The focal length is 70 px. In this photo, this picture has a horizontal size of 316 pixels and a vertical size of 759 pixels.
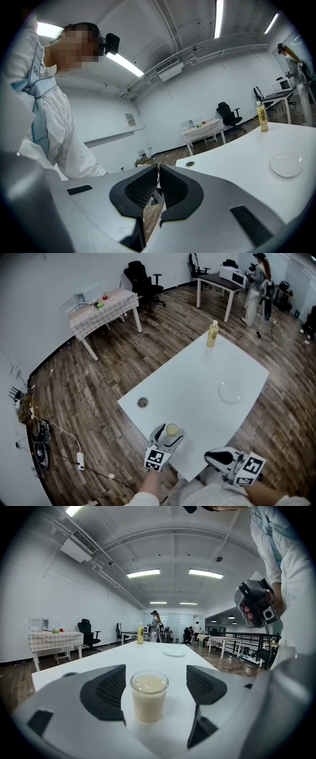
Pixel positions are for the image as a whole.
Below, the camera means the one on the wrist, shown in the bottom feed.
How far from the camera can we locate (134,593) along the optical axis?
4.625 meters

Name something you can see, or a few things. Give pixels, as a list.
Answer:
- full cup (149, 700)

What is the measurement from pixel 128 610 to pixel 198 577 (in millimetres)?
4514

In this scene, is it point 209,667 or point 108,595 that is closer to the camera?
point 209,667

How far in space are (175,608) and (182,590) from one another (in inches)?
59.87

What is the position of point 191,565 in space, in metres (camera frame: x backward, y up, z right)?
(-2.366, 2.750, 1.406)

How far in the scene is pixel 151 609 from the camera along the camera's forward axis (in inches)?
243.84

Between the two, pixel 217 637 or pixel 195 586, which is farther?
pixel 195 586

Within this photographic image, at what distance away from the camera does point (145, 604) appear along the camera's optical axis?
629.6 centimetres

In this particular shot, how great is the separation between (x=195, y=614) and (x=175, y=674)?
20.499 feet

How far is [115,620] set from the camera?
3.547m

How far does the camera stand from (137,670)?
265 millimetres

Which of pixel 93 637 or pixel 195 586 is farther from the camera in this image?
pixel 195 586

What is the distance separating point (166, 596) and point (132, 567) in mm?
3513

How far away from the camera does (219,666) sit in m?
1.608

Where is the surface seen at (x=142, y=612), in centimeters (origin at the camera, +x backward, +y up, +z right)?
(-634.1, 162.8, -129.4)

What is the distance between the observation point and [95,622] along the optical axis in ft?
7.852

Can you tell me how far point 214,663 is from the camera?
6.009 ft
